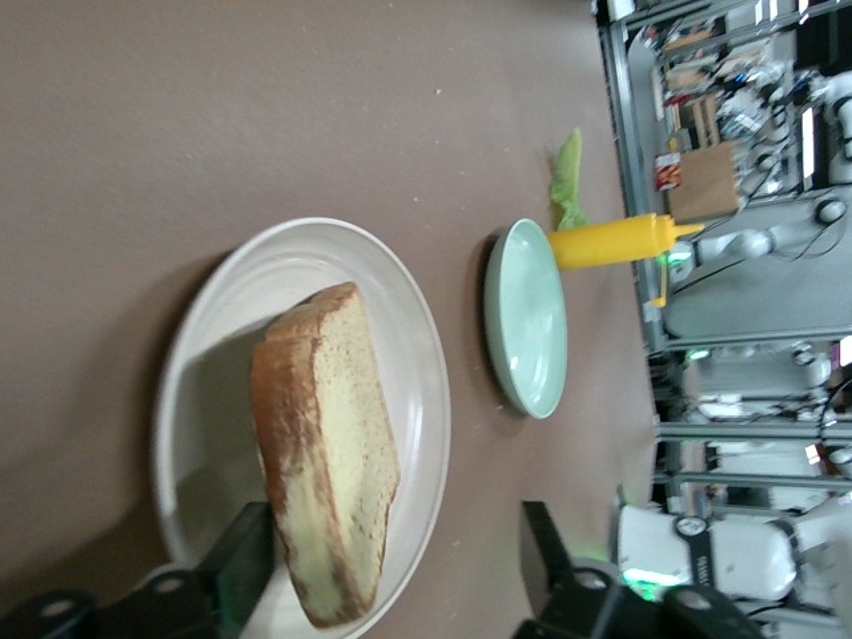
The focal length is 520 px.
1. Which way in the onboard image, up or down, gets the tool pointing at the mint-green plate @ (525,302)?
up
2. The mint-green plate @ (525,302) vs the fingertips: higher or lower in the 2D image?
higher
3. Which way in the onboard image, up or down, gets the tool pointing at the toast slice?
up
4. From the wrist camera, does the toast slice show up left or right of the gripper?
left
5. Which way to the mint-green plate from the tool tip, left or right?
right
